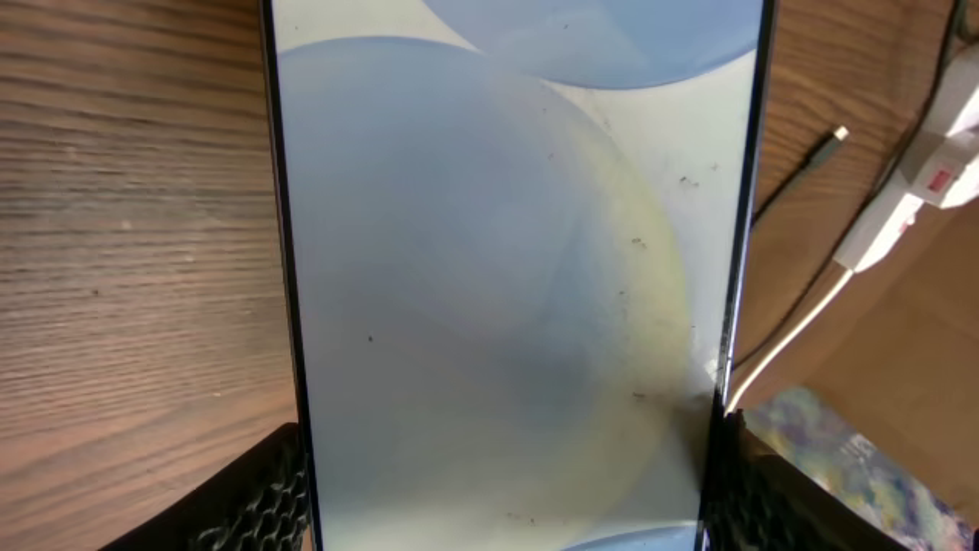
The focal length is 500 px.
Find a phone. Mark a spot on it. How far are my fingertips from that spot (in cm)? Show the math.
Where the fingertips would meet: pixel (485, 452), depth ≈ 9.5 cm
Phone: pixel (514, 138), depth ≈ 7.5 cm
Ahead = object depth - fingertip depth = 7.5 - 9.5 = -2.0 cm
Right of the fingertips ≈ 0.5 cm
Down from the fingertips ≈ -5.5 cm
Total distance = sqrt(ahead^2 + right^2 + down^2) = sqrt((-2.0)^2 + 0.5^2 + (-5.5)^2) = 5.9 cm
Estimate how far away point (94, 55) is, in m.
0.111
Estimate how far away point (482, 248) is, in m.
0.080
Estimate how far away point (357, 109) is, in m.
0.073
